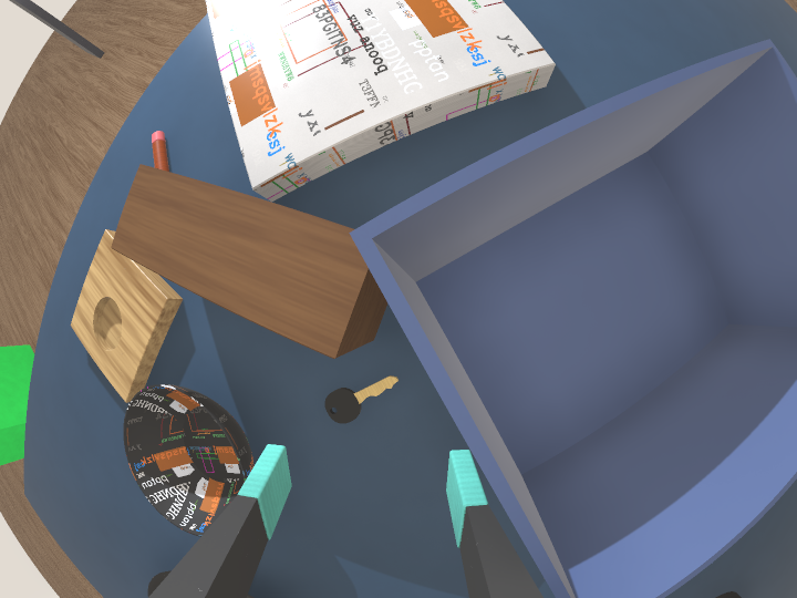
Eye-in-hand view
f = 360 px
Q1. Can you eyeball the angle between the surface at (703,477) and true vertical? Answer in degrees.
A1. 0

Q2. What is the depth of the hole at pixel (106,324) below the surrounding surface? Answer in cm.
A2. 0.9

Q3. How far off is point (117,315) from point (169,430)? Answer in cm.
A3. 9.3

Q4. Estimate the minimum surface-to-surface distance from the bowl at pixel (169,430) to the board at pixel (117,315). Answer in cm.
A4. 3.0

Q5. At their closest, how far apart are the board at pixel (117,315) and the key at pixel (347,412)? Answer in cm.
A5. 11.5

